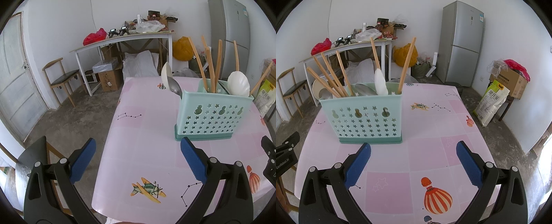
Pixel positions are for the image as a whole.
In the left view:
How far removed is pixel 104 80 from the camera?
54.38 inches

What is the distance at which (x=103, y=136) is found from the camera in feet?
2.944

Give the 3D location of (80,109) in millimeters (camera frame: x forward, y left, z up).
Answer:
(1245, 752, 1)

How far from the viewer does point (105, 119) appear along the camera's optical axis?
1059mm

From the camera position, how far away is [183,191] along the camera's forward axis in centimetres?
15.3

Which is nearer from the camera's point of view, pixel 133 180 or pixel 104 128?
pixel 133 180

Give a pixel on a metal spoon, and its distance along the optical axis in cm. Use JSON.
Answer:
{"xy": [175, 86], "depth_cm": 20.0}

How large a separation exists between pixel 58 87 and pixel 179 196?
182.8 centimetres

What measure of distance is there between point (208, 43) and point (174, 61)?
0.991m

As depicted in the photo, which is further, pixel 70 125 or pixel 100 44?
pixel 70 125

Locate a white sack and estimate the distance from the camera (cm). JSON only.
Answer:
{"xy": [140, 65], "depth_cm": 145.3}

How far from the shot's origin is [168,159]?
21.9 cm

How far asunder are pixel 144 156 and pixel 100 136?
75.9cm

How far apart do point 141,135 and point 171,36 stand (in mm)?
889

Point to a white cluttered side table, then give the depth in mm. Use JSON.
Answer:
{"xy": [124, 38], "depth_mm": 834}

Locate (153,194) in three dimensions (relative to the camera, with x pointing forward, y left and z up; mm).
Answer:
(161, -29, -171)

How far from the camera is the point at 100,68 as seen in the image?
1257 mm

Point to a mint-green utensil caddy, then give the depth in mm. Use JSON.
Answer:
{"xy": [213, 115], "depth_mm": 184}

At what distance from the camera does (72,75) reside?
120.7cm

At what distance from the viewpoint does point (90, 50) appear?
1838 mm

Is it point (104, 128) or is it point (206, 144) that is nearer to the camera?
point (206, 144)

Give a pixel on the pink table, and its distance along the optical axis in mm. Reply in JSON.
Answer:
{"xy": [146, 141], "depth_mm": 266}
